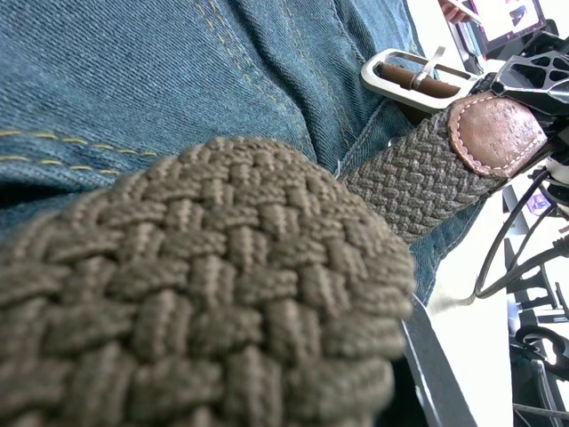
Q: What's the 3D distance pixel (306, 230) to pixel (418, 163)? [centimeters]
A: 7.6 cm
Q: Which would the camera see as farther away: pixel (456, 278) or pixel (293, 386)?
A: pixel (456, 278)
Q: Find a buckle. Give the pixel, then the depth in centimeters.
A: (417, 75), 17.5 cm
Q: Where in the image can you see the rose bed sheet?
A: I can't see the rose bed sheet here.
